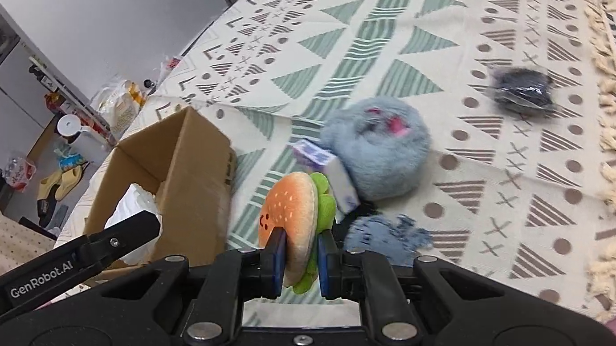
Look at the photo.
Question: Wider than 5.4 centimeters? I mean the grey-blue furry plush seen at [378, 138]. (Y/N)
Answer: Y.

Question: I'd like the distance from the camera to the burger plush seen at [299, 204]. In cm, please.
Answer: 13.4 centimeters.

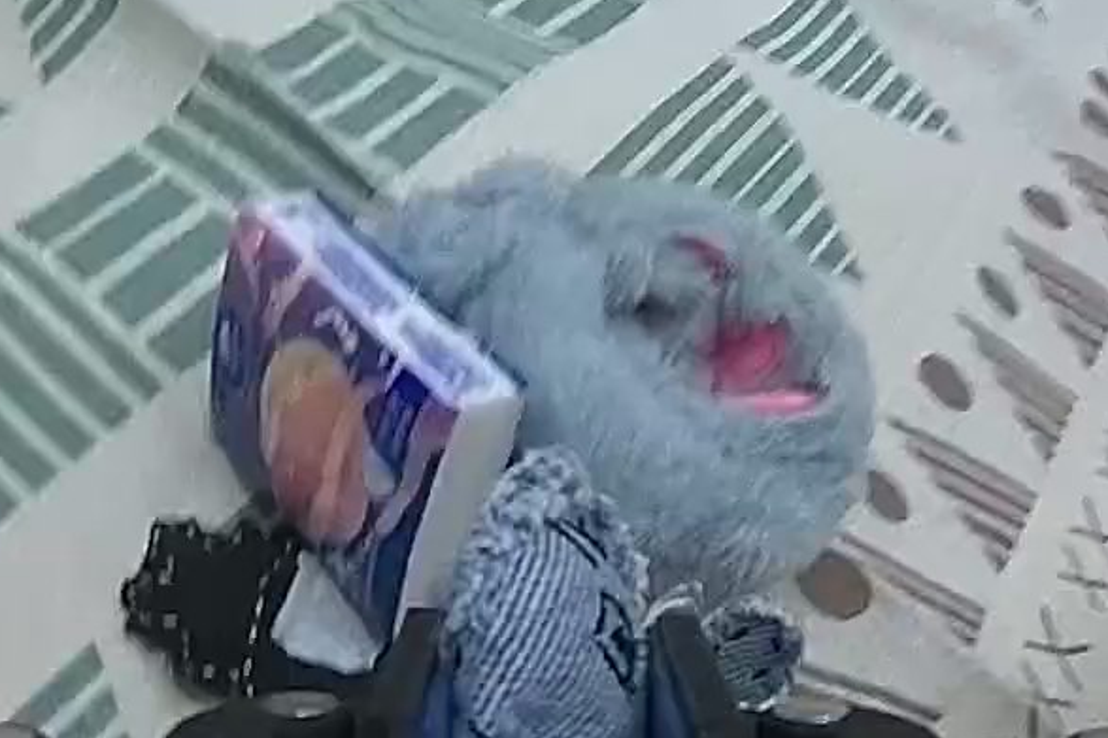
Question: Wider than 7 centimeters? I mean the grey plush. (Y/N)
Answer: Y.

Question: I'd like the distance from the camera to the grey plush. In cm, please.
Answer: 25.7 centimeters.

